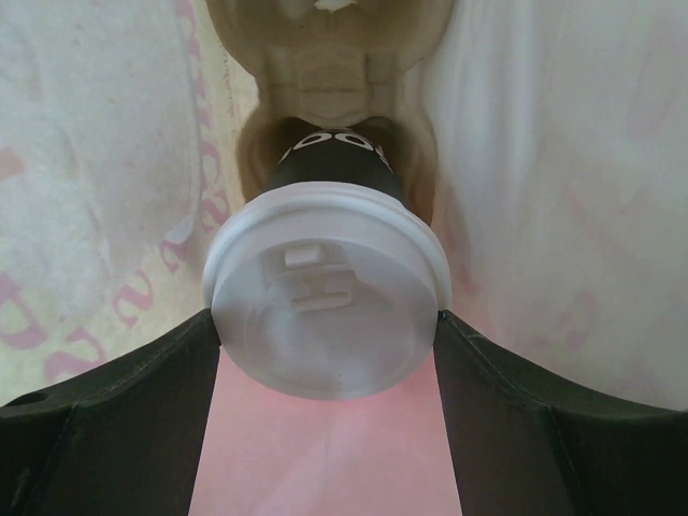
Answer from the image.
Compared to 19 centimeters, is the white lid wider? Answer yes or no. Answer: no
